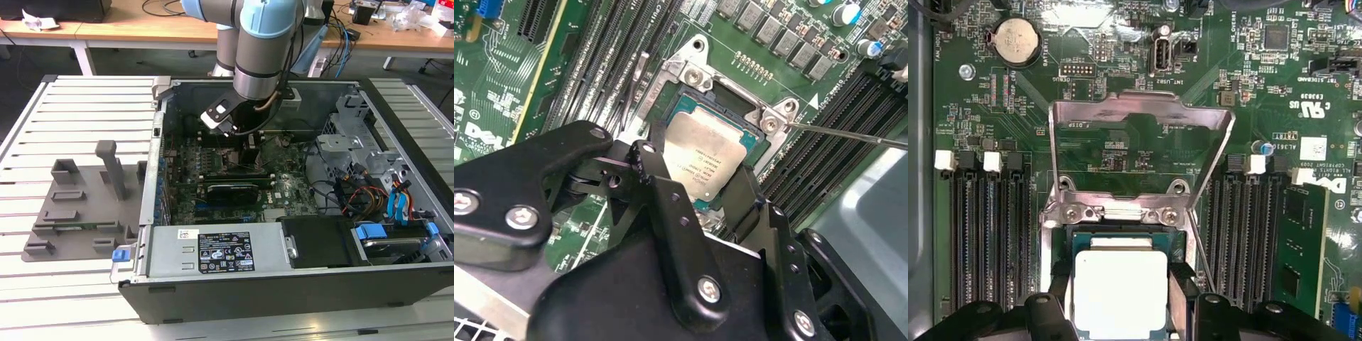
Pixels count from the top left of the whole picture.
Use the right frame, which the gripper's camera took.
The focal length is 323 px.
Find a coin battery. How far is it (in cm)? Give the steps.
Location: (1016, 40)
Edge pixels: (996, 21), (1036, 61)
Apparent size = √((1036 − 996)² + (61 − 21)²) = 57 px
Actual size ≈ 2.5 cm
Distance from the camera = focal length × actual size / apparent size = 323 × 2.5 / 57 = 14.2 cm
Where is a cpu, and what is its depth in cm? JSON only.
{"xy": [1120, 289], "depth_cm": 14.4}
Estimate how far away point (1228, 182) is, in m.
0.150
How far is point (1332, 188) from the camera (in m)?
0.161
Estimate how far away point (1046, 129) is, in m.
0.155
